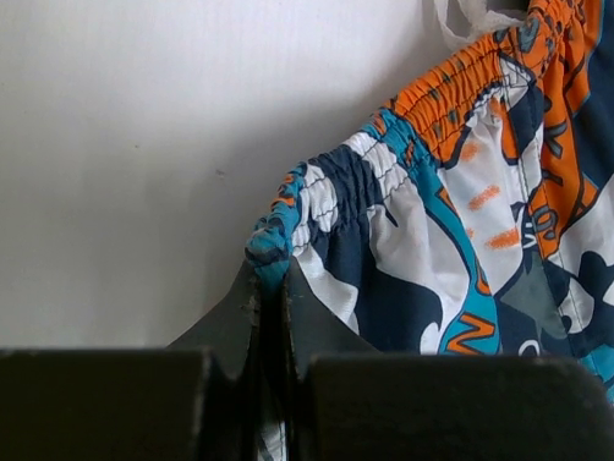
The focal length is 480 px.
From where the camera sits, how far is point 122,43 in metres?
0.14

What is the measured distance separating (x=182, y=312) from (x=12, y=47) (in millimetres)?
92

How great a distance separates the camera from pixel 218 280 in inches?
6.44

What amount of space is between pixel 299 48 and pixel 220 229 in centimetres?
7.2

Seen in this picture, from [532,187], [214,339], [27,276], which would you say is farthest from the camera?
[532,187]

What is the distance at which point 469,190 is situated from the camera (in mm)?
197

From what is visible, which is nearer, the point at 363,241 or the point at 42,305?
the point at 42,305

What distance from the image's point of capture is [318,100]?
0.598 ft

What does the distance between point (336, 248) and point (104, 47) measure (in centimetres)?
9.6

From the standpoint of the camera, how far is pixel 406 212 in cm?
17.5

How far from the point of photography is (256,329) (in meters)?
0.09

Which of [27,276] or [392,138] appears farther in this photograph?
[392,138]

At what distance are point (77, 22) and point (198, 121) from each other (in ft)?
0.15

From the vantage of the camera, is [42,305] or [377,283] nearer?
[42,305]

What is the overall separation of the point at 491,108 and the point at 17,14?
6.76 inches

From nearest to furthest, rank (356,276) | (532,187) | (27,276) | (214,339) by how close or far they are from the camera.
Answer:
(214,339)
(27,276)
(356,276)
(532,187)

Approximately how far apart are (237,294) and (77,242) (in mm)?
56

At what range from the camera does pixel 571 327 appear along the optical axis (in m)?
0.24

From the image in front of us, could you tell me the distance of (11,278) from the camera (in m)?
0.13

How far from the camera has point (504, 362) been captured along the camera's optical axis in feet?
0.13

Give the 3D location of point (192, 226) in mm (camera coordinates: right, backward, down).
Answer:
(-37, -157, -1)

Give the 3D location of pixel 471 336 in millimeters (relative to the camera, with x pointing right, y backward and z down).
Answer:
(63, -193, 41)

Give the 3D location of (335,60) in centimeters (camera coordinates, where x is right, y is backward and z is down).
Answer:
(1.1, -18.5, -6.5)
